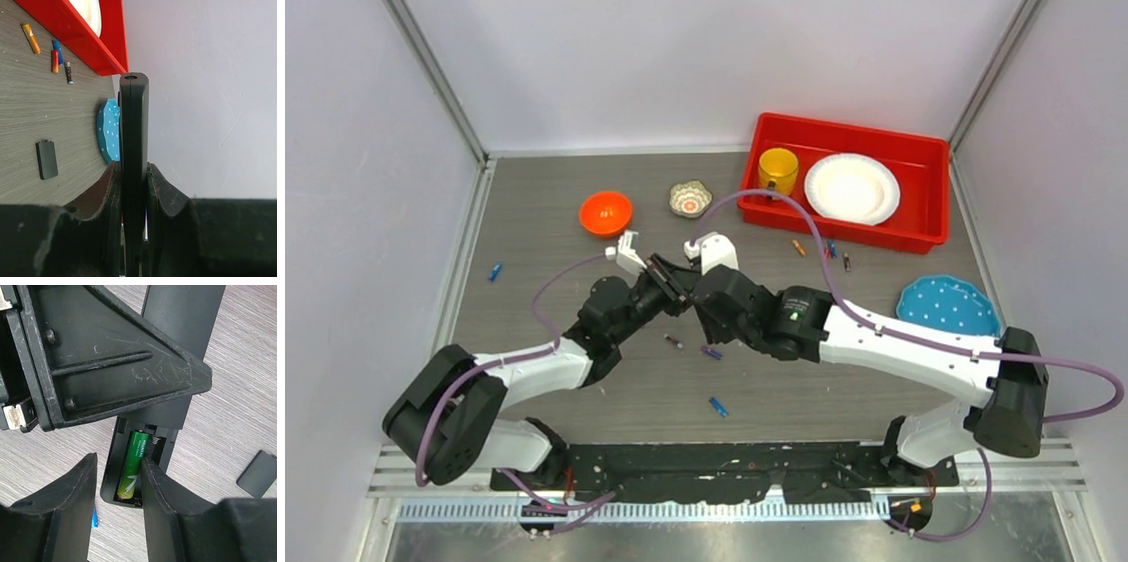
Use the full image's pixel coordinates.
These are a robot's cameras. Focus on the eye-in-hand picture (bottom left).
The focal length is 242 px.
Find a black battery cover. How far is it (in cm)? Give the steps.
Position in the image: (260, 474)
Opposite edges: (247, 491), (274, 455)
Apparent size = sqrt((274 - 247)^2 + (491 - 455)^2) = 45 px
Actual size ≈ 5.9 cm
Depth = focal length * actual size / apparent size = 242 * 5.9 / 45 = 31.7 cm
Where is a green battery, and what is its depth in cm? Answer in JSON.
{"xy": [134, 463], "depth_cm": 14.0}
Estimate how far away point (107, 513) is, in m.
0.326
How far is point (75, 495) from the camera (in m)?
0.085
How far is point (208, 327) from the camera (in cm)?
12.1
